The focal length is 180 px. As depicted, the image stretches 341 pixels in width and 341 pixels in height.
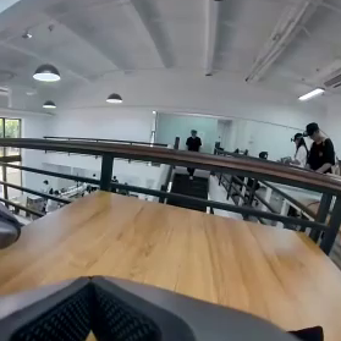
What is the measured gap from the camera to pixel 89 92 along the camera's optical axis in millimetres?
6041

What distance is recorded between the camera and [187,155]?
0.912m

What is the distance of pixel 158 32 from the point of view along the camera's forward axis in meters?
4.010

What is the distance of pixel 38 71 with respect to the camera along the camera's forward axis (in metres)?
2.393

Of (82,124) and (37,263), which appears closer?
(37,263)

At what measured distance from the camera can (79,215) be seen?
1.804ft

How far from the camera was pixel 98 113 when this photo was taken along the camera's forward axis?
627.4cm

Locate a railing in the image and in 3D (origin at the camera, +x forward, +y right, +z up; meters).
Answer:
[193, 159], at (0.905, 0.109, 0.051)

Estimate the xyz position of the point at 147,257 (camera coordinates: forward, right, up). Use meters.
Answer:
(0.420, -0.045, -0.208)

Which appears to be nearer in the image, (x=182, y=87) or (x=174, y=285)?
(x=174, y=285)

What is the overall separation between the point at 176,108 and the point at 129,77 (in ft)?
6.299

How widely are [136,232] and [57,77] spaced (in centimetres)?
339.7

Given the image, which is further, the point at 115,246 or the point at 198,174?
the point at 198,174

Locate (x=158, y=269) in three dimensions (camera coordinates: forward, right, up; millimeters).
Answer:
(386, -15, -218)

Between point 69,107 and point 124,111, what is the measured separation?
219.0 cm

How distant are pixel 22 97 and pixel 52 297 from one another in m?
6.889

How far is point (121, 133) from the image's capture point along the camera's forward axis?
6475 millimetres

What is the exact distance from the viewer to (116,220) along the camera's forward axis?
1.889ft
